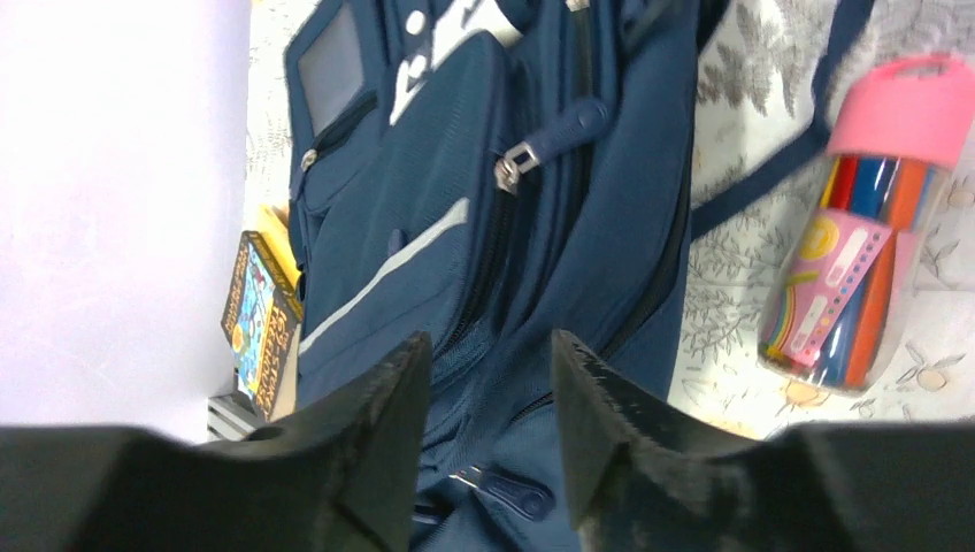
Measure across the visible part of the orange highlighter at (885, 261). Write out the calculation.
True size ≈ 8.9 cm
Opposite edges: (849, 385), (915, 160)
Apparent size = √((915 - 849)² + (385 - 160)²) = 234 px
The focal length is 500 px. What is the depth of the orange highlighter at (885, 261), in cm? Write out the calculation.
Depth = focal length · true size / apparent size = 500 · 8.9 / 234 = 19.0 cm
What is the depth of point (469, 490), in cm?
21.1
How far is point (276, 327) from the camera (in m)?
0.483
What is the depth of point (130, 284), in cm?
64.3
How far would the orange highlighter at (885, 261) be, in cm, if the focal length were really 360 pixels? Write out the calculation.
Depth = focal length · true size / apparent size = 360 · 8.9 / 234 = 13.7 cm
